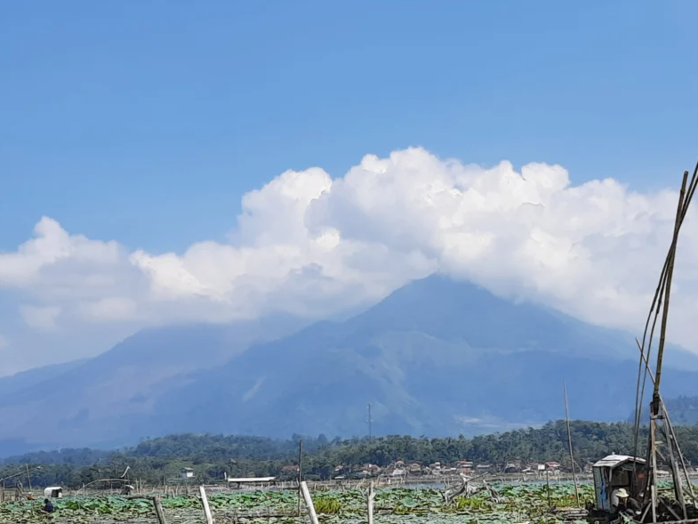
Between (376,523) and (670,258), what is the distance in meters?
10.6

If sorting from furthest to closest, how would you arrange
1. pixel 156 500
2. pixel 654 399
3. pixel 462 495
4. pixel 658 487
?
1. pixel 462 495
2. pixel 658 487
3. pixel 654 399
4. pixel 156 500

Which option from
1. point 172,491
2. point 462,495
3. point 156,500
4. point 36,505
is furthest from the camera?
point 172,491

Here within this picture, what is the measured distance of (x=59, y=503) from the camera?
1629 inches

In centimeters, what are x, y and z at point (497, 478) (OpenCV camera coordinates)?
(1139, 1659, 7715)

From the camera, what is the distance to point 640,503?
18.0 meters

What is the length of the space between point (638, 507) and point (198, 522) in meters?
12.0

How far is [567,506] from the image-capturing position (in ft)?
86.7

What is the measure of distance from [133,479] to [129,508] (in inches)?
1385

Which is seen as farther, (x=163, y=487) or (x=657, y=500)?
(x=163, y=487)

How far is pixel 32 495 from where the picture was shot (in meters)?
50.7

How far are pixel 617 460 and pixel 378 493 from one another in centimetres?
2806

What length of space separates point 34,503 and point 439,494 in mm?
16854

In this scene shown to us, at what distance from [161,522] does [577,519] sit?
42.5ft

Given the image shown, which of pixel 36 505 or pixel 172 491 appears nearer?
pixel 36 505

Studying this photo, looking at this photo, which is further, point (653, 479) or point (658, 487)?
point (658, 487)

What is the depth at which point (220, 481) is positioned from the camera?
76.6m

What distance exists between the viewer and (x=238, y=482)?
238 feet

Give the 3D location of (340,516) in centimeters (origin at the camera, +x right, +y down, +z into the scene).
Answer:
(-22, 702, 2797)

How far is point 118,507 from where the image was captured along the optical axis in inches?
1504

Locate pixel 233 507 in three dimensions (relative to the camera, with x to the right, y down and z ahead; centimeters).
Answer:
(-431, 919, 3811)

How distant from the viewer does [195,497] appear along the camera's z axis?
140 ft

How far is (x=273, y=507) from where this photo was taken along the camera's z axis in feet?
121
